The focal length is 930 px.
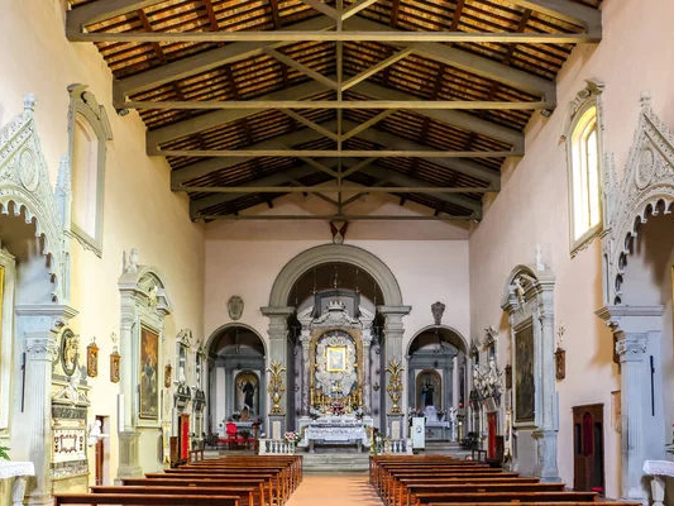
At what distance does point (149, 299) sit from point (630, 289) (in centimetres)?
1147

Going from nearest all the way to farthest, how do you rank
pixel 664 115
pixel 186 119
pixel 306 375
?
pixel 664 115, pixel 186 119, pixel 306 375

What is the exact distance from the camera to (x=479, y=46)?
18.0 metres

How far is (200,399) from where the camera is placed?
27543mm

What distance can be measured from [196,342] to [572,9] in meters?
16.0

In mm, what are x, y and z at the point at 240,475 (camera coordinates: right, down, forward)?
(-1538, 3550, 14813)

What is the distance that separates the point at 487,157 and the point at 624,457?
11.4m

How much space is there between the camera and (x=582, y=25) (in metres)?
15.7

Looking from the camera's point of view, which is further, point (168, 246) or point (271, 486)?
point (168, 246)

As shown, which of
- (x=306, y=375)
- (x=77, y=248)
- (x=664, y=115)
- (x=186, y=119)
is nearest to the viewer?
(x=664, y=115)

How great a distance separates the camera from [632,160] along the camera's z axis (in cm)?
1190

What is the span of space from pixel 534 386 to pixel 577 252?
366cm

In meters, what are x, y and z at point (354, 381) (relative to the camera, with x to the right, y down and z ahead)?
(0.59, 4.25, 30.68)

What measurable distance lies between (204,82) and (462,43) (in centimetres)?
568

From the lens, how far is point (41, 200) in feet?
39.1

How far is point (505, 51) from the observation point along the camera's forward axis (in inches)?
701

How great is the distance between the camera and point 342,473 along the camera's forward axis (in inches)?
1004

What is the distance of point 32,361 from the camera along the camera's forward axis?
42.5 ft

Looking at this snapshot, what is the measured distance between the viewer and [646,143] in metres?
11.5

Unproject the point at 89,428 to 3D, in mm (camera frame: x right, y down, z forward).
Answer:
(-4448, 3143, 16604)

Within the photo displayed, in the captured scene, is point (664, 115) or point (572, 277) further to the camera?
point (572, 277)

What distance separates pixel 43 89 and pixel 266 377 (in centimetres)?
1706

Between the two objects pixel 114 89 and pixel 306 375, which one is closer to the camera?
pixel 114 89
